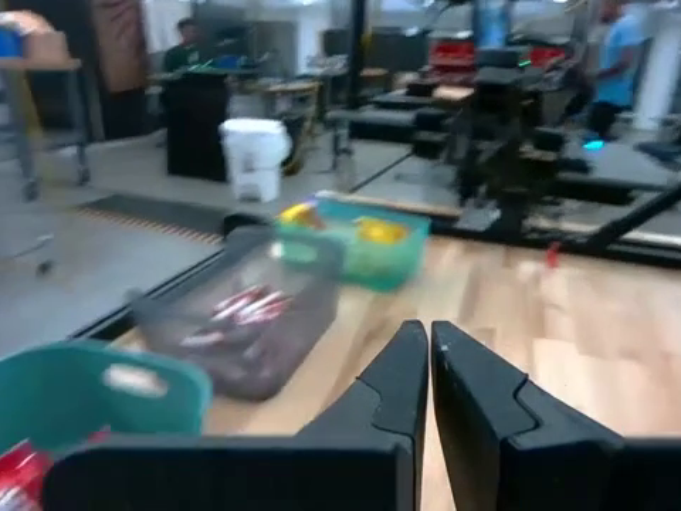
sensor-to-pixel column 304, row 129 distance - 4.7 m
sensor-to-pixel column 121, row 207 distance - 3.7 m
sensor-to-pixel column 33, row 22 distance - 3.5 m
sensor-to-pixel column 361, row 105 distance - 1.2 m
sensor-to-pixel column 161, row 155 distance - 5.3 m
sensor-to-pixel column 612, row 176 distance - 0.9 m
